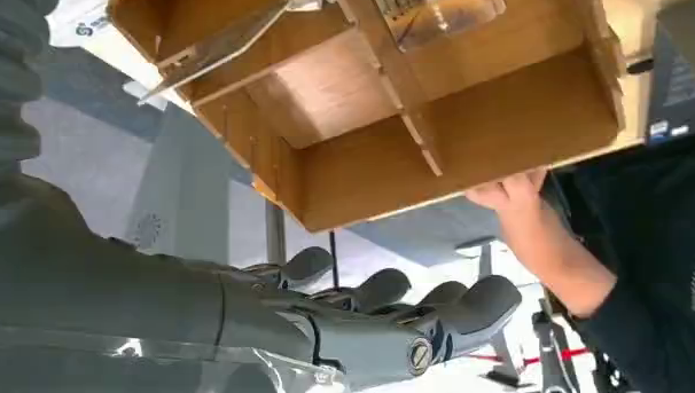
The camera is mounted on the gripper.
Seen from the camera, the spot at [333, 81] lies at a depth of 0.293 metres.
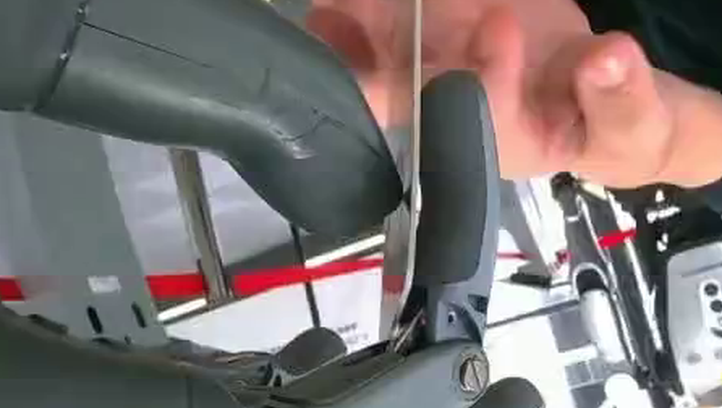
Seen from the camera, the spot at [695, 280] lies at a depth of 1.606 metres.
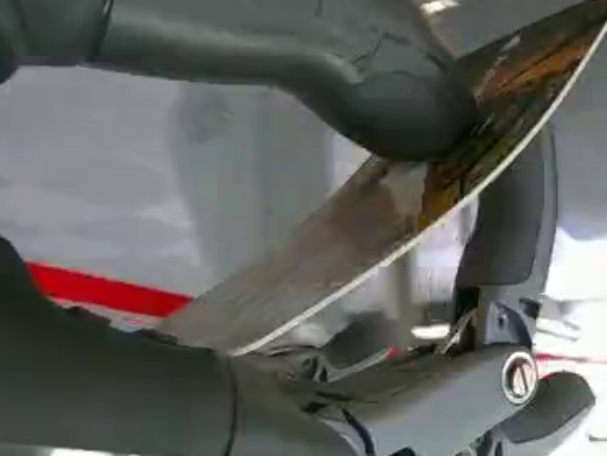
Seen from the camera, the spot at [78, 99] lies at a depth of 2.269 metres.
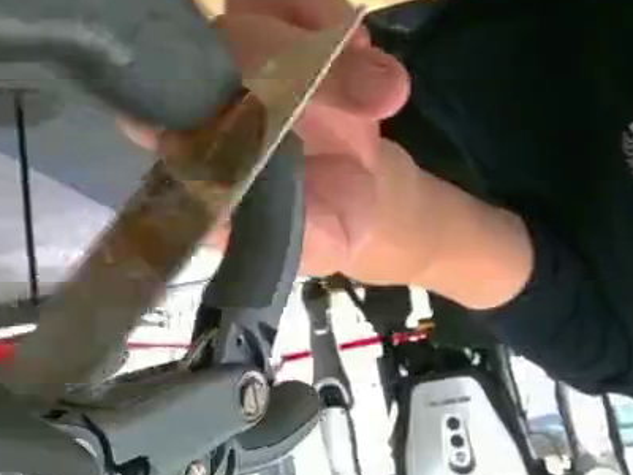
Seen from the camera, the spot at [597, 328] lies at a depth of 0.612 metres.
